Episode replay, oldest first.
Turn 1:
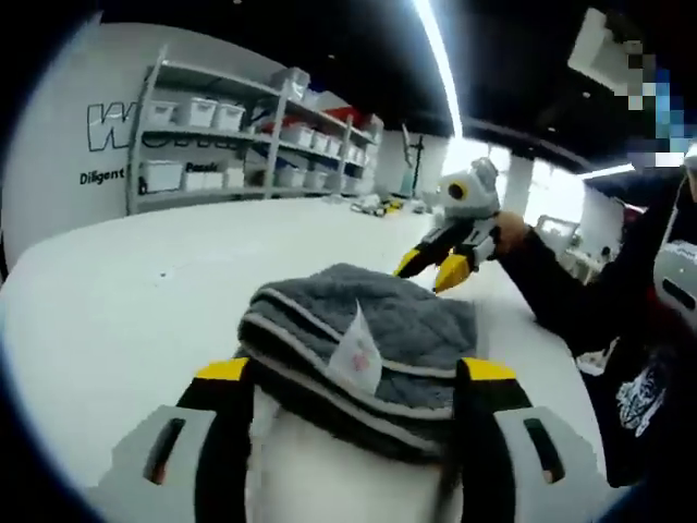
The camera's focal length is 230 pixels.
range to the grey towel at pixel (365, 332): 13 centimetres
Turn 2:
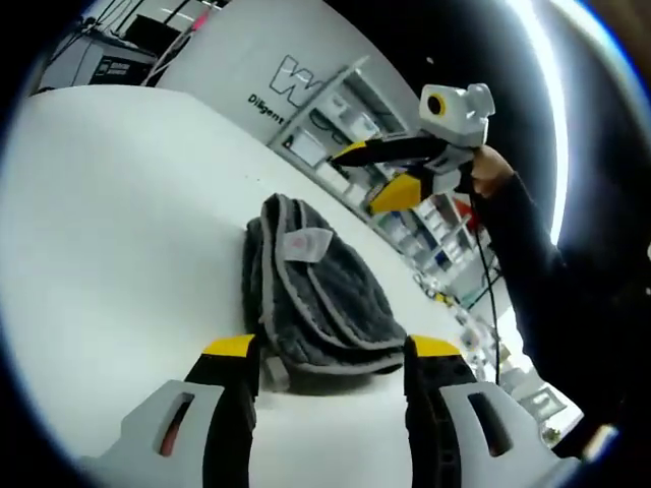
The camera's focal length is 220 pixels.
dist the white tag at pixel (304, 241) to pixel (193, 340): 11 centimetres
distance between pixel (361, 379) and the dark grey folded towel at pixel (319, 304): 11 centimetres
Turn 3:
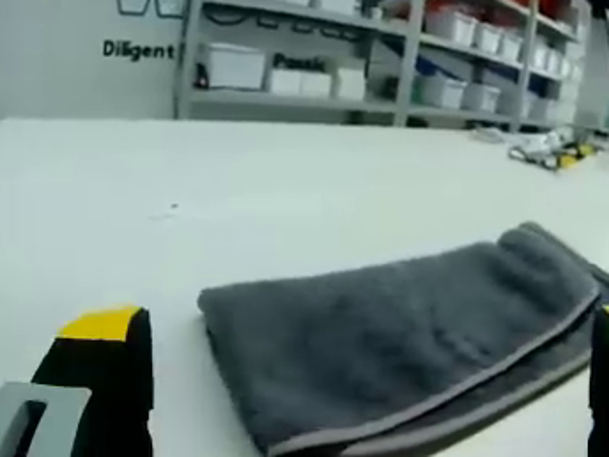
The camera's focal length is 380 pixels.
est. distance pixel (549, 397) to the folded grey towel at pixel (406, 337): 12 centimetres
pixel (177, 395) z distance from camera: 21 centimetres
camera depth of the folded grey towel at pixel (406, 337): 24 centimetres
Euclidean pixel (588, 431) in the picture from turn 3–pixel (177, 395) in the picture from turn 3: 26 centimetres
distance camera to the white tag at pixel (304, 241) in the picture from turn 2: 18 centimetres
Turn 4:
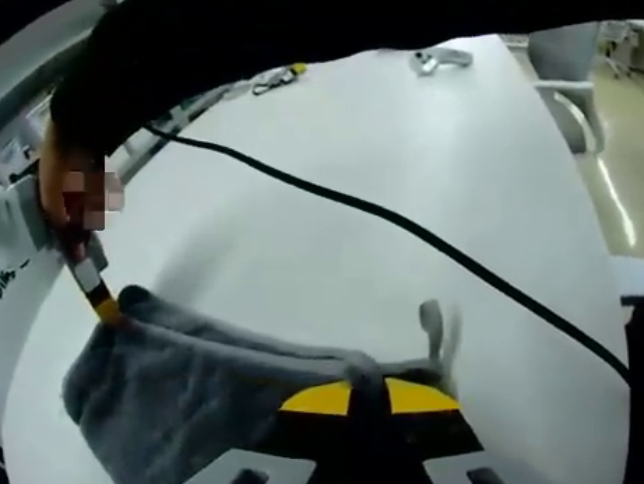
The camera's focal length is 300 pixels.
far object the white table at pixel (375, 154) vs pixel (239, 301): the white table at pixel (375, 154)
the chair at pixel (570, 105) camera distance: 65 centimetres
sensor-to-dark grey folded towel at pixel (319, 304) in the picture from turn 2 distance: 15 centimetres
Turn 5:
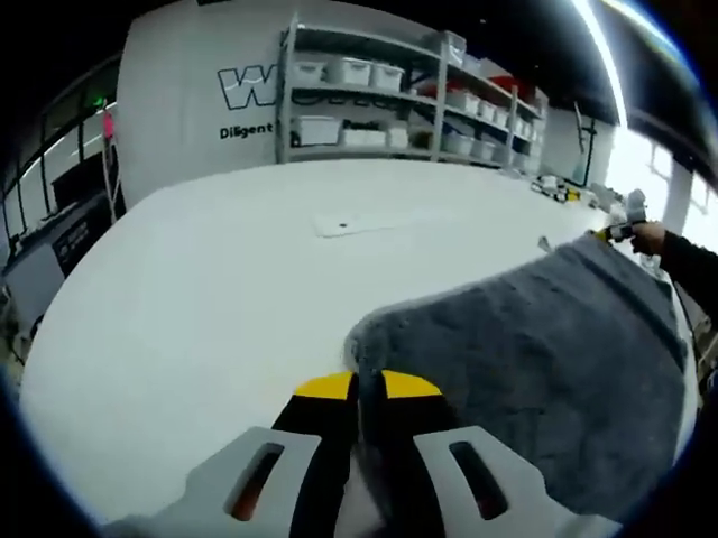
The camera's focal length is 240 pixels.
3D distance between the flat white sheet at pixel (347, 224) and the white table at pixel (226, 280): 16 centimetres
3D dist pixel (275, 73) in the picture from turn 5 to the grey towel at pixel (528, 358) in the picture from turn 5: 265 centimetres
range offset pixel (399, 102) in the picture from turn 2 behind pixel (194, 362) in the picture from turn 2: 236 centimetres
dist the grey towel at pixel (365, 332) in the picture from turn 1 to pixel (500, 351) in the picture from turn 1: 21 centimetres
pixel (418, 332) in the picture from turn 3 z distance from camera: 25 centimetres
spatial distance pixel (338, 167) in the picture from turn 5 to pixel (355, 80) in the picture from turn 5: 147 centimetres
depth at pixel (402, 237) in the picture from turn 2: 320 centimetres
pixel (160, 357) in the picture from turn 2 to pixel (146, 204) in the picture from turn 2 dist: 14 centimetres
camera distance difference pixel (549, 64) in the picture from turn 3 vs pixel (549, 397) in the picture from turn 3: 299 centimetres
